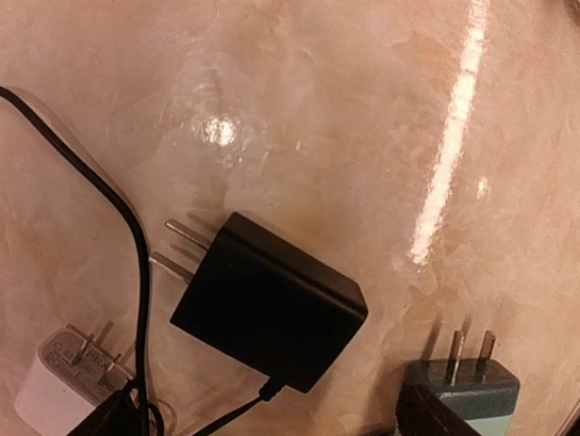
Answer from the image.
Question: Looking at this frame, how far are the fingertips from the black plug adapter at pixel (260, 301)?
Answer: 3.0 centimeters

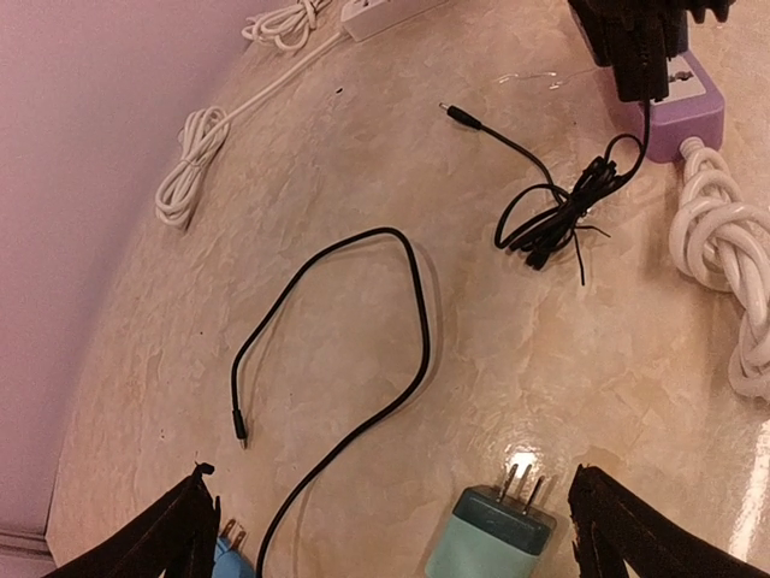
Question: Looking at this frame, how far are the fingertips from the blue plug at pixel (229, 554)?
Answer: 19.8 centimeters

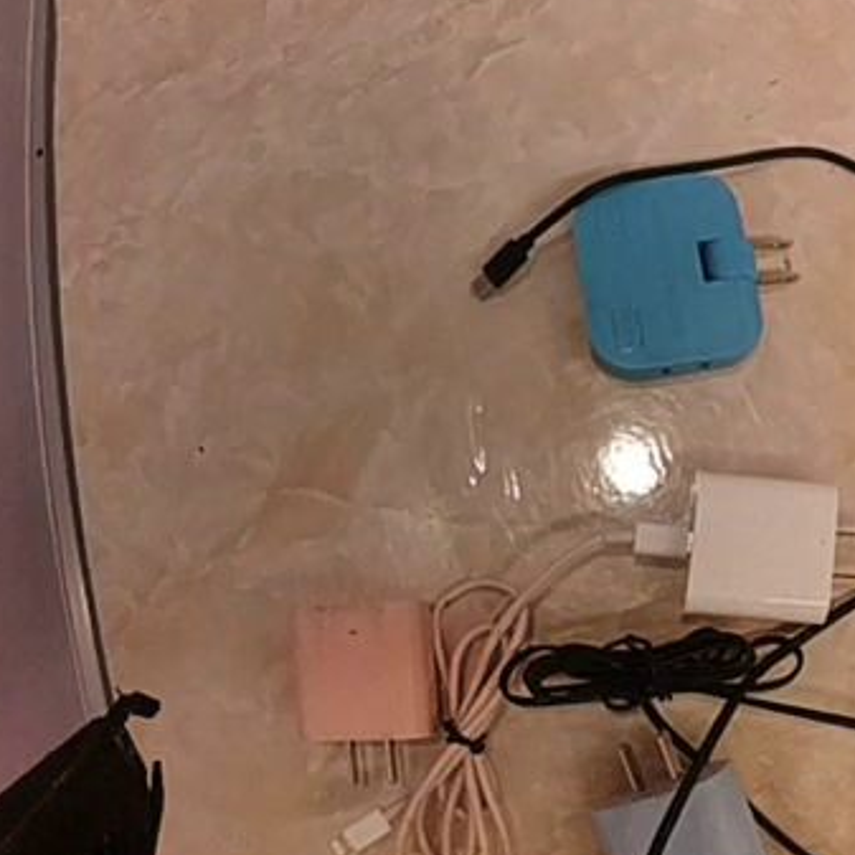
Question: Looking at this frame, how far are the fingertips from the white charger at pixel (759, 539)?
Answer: 16.6 centimeters

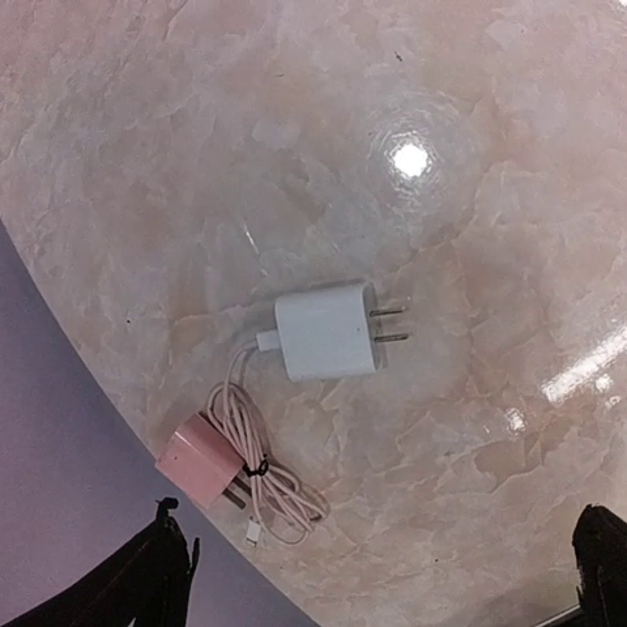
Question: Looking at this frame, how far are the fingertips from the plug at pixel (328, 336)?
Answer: 12.2 centimeters

